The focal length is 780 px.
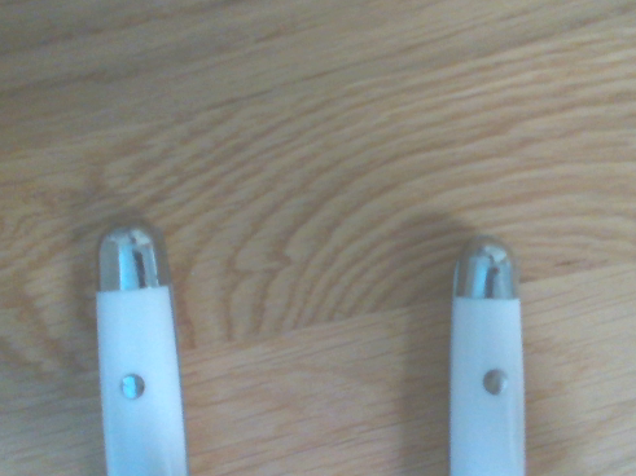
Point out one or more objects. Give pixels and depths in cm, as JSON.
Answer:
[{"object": "fork", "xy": [139, 379], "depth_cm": 15.6}, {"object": "spoon", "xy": [486, 392], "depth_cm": 15.6}]

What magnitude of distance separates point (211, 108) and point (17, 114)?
0.04 metres

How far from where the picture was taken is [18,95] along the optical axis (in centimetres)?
16.8

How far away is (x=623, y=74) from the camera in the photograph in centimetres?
17.0

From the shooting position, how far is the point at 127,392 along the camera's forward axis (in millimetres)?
156

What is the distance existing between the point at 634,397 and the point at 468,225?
0.05 metres

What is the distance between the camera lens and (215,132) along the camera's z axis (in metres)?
0.17

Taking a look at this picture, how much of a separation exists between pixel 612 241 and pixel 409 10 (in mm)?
67

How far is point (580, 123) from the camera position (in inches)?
6.71

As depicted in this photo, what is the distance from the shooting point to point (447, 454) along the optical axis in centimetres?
17.2

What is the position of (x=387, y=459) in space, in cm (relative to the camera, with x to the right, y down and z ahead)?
(1.5, 4.8, 17.2)

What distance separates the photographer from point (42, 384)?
0.17 metres

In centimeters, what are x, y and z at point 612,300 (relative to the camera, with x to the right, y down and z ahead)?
(6.4, 1.4, 17.2)

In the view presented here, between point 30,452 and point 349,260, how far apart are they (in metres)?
0.08

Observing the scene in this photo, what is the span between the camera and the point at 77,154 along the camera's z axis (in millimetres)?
169
